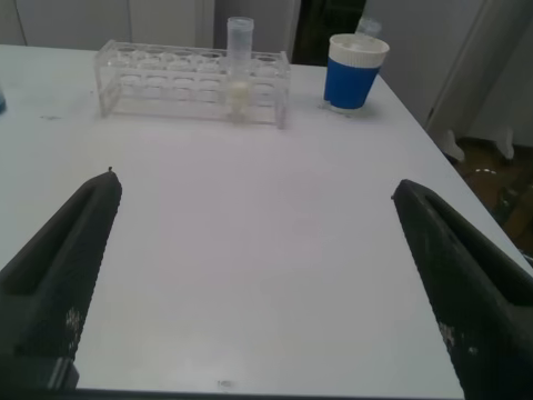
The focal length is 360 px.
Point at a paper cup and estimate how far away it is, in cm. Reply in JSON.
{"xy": [356, 50], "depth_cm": 45.4}
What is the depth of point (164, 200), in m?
0.347
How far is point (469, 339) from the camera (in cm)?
7.6
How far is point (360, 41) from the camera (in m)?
0.488
